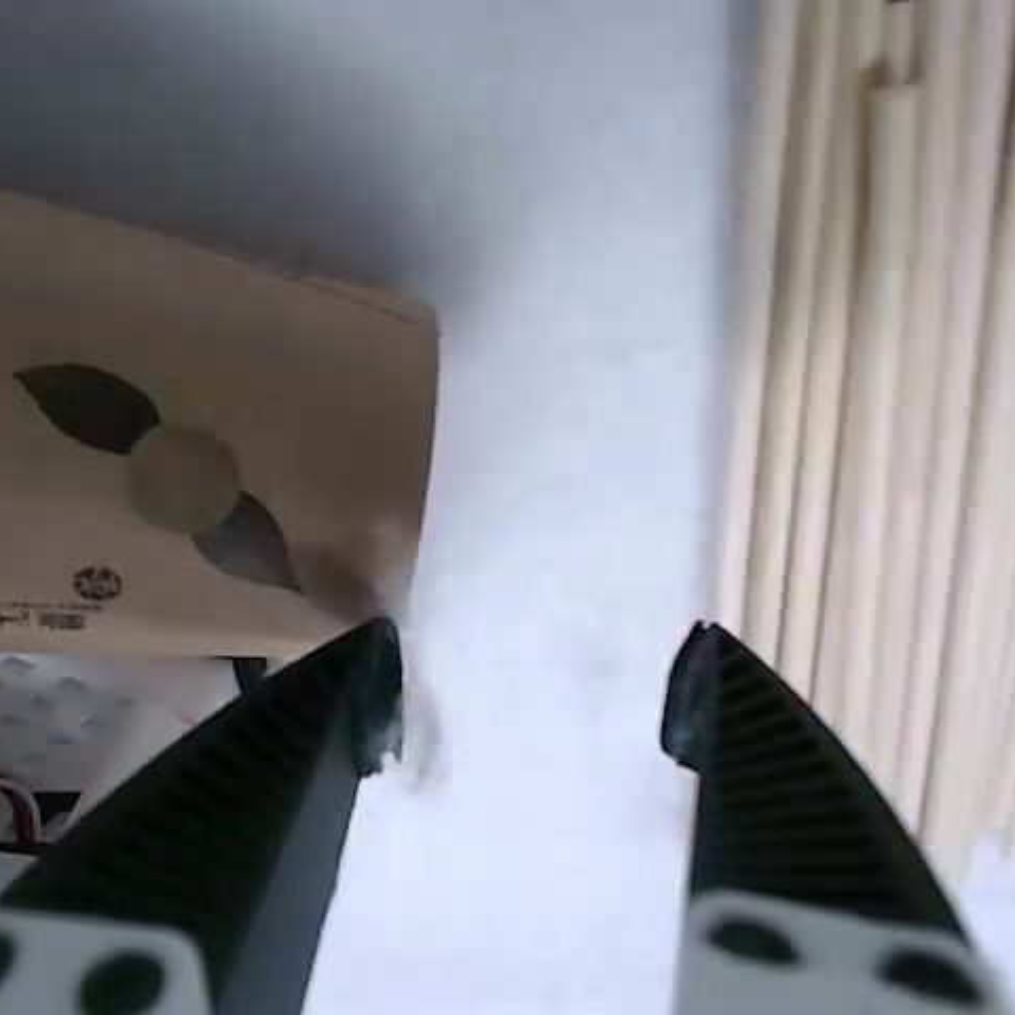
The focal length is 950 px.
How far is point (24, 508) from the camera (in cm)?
11.4
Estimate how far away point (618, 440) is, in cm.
16.3
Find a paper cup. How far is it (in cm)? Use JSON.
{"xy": [60, 423], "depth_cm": 11.2}
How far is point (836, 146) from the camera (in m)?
0.138
